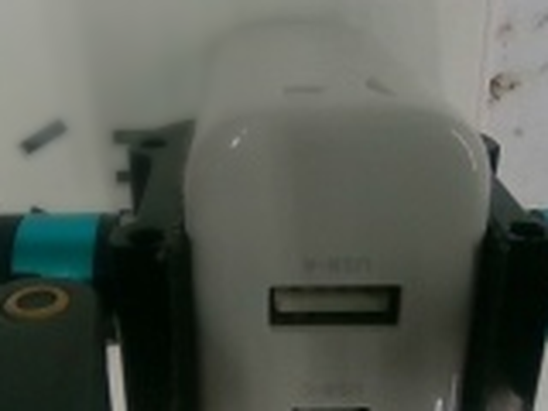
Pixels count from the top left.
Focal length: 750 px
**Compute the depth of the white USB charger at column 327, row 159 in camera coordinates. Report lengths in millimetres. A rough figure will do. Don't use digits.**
seventy-eight millimetres

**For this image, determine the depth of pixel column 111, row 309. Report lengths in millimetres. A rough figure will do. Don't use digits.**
eighty-three millimetres

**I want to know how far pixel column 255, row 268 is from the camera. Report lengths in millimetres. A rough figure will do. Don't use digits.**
eighty millimetres

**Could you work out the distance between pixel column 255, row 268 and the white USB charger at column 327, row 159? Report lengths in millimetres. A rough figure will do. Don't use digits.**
fourteen millimetres

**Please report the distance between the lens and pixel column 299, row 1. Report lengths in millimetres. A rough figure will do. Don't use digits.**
one hundred eleven millimetres

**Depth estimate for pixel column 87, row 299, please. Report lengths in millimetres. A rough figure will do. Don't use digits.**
seventy-five millimetres

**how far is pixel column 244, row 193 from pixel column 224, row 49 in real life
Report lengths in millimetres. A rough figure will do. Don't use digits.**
thirty-six millimetres

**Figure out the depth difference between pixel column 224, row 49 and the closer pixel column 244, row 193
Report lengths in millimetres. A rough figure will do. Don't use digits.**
twenty-nine millimetres

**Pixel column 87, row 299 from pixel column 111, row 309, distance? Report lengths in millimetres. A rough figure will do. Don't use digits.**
eight millimetres

